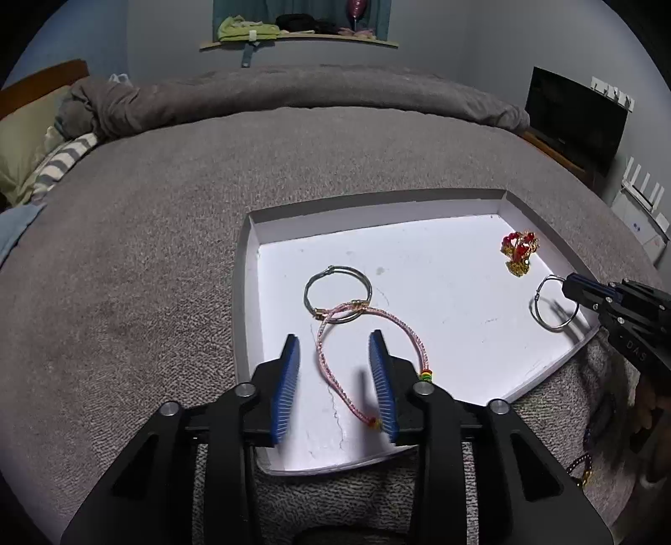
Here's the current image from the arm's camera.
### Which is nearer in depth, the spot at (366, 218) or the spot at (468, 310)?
The spot at (468, 310).

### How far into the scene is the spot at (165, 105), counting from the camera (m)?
0.502 m.

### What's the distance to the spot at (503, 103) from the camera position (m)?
0.682 m.

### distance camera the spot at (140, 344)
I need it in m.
0.145 m.

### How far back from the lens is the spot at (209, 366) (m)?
0.142 m.

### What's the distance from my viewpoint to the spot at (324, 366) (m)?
0.145 m.

